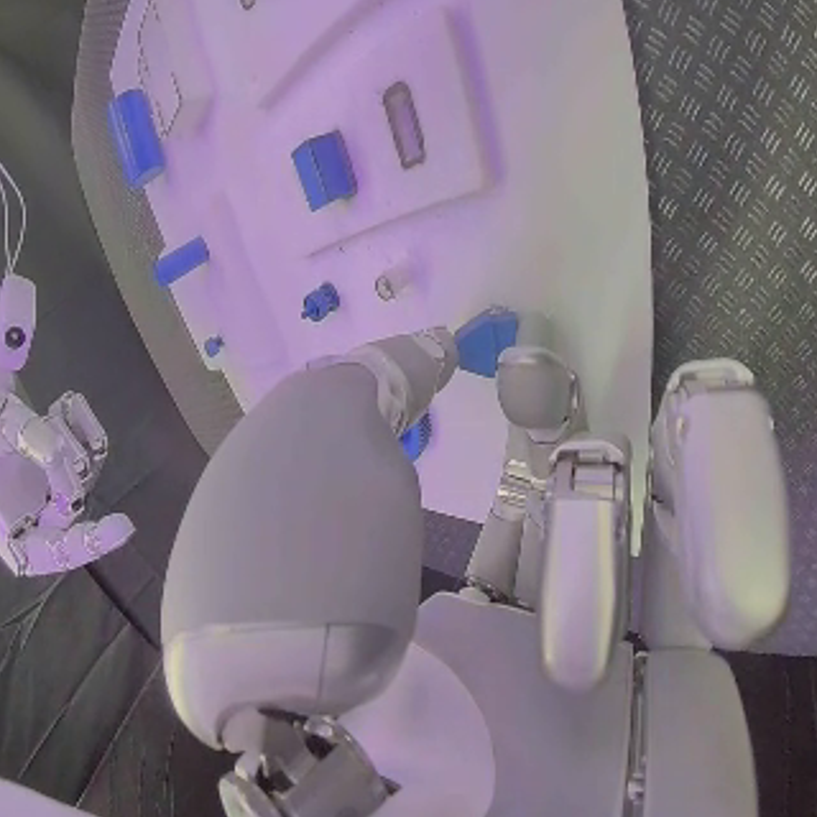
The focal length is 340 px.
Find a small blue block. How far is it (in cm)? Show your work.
Position in the image: (322, 167)
Opposite edges: (314, 140), (335, 200)
Apparent span = √((335 − 314)² + (200 − 140)²) = 64 px
Physical span ≈ 2.1 cm
Depth = focal length × physical span ÷ apparent span = 340 × 2.1 ÷ 64 = 11.2 cm
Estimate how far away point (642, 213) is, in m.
0.092
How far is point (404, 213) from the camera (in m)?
0.119
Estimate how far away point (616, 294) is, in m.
0.108
